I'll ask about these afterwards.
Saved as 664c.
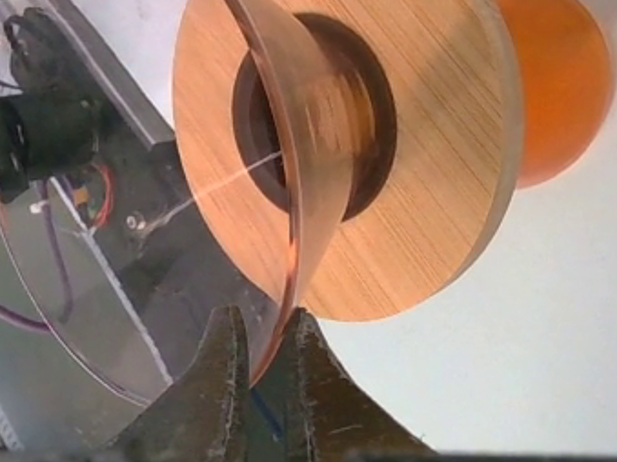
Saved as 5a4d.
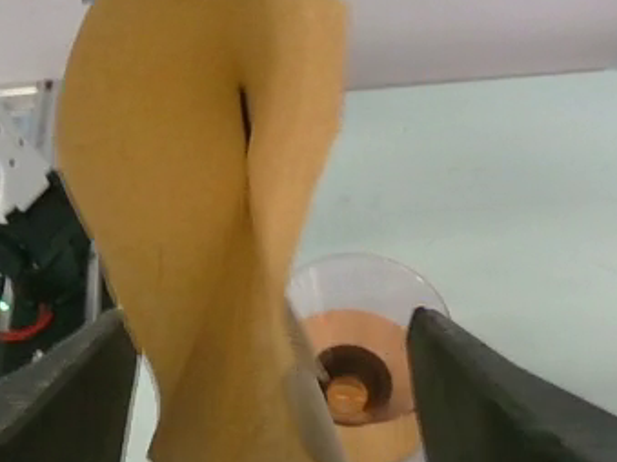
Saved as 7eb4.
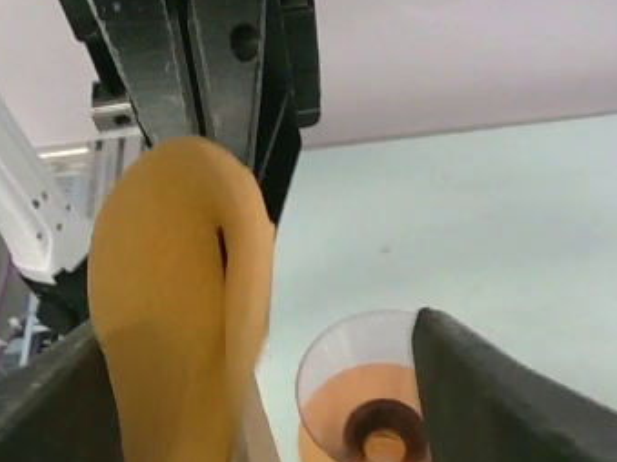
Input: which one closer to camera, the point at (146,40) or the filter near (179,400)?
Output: the filter near (179,400)
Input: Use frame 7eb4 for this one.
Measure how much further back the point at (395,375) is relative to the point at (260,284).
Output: 39.2 centimetres
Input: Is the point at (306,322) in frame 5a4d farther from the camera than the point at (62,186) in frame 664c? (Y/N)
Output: Y
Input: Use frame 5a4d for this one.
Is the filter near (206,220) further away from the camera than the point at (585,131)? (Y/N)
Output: N
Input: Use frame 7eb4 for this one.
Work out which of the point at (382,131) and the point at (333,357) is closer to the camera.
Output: the point at (333,357)
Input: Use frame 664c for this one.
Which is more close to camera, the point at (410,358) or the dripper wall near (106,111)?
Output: the dripper wall near (106,111)
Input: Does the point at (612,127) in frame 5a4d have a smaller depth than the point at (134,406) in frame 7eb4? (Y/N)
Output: N
